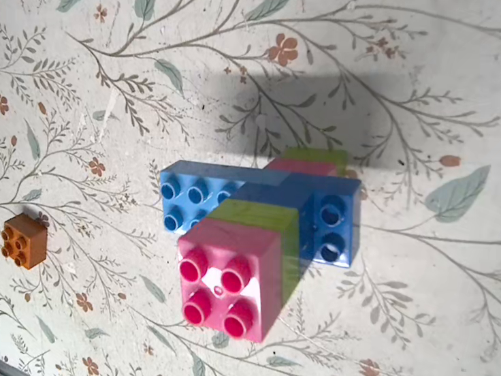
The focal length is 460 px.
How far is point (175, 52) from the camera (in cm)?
27.5
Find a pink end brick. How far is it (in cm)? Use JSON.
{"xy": [229, 268], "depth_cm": 14.8}
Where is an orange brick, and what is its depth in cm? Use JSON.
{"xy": [25, 231], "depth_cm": 38.1}
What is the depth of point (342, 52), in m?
0.23
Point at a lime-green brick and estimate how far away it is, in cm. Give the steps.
Pixel: (325, 154)
Edges: (293, 148), (346, 165)
Apparent size = √((346 − 293)² + (165 − 148)²) = 56 px
True size ≈ 2.9 cm
Depth = focal length × true size ÷ apparent size = 460 × 2.9 ÷ 56 = 23.8 cm
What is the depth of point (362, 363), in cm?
27.0
